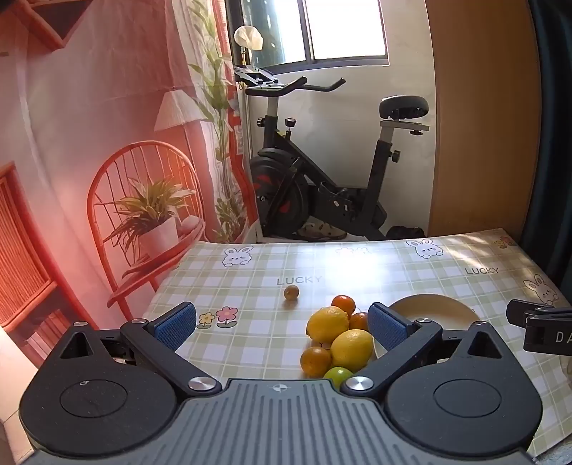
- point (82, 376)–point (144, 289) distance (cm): 74.3
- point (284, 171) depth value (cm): 130.8
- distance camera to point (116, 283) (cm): 61.7
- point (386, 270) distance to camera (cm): 52.3
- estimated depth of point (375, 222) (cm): 120.9
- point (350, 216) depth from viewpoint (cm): 123.8
